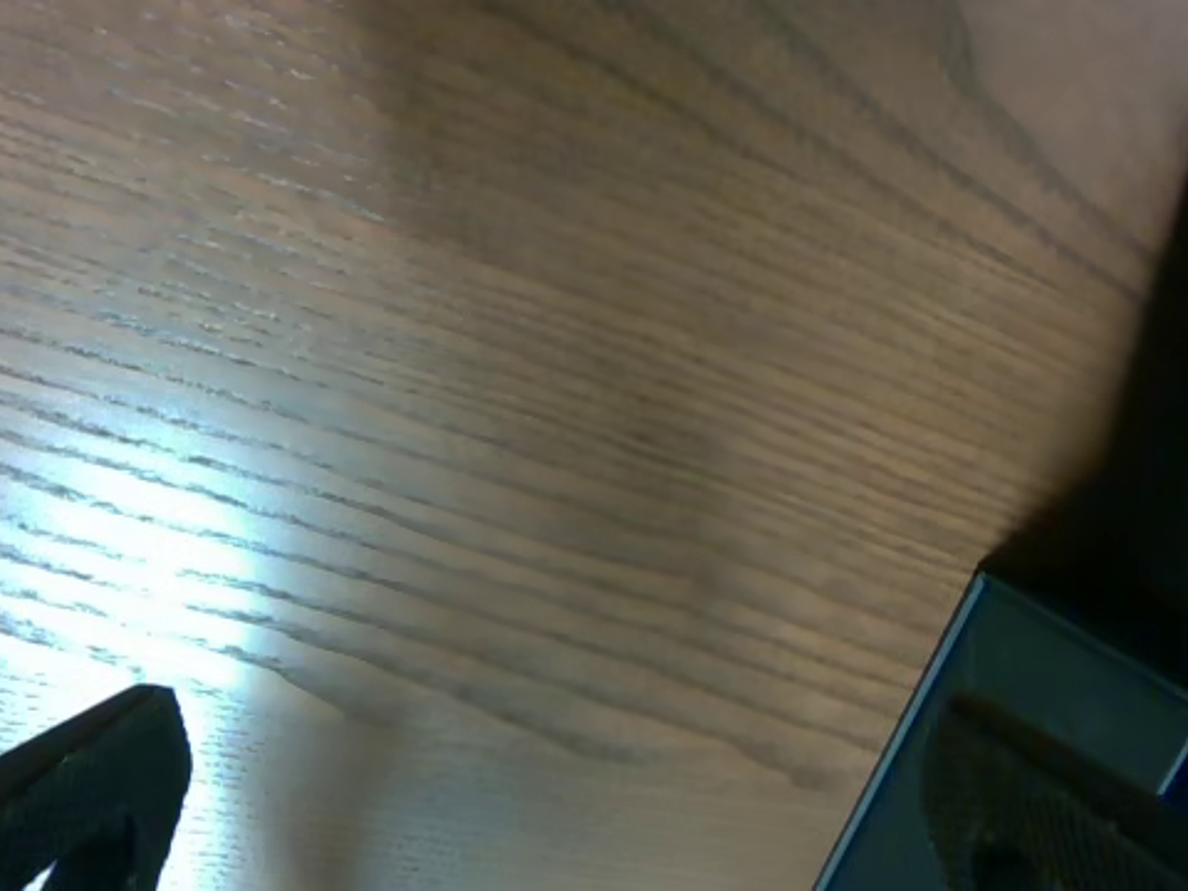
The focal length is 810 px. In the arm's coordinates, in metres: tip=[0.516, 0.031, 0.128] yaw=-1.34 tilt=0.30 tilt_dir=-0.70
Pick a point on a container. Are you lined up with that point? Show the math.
Container: at (1063, 667)
Where the gripper would land: (428, 436)
Error right in the picture ≈ 0.186 m
Error up in the picture ≈ -0.071 m
Picture right, in the arm's axes = (cos(yaw), sin(yaw)) = (cos(-1.34), sin(-1.34)) = (0.229, -0.973)
Picture up, in the arm's axes = (-sin(yaw), cos(yaw)) = (0.973, 0.229)
Move = error right × picture right + error up × picture up = 0.186 × (0.229, -0.973) + (-0.071) × (0.973, 0.229) = (-0.026, -0.197) m
New position = tip + move = (0.516, 0.031) + (-0.026, -0.197) = (0.490, -0.166) m
Distance to move = √((-0.026)² + (-0.197)²) = 0.199 m
Lined up (within 0.02 m)? 0.199 ≥ 0.02, so no
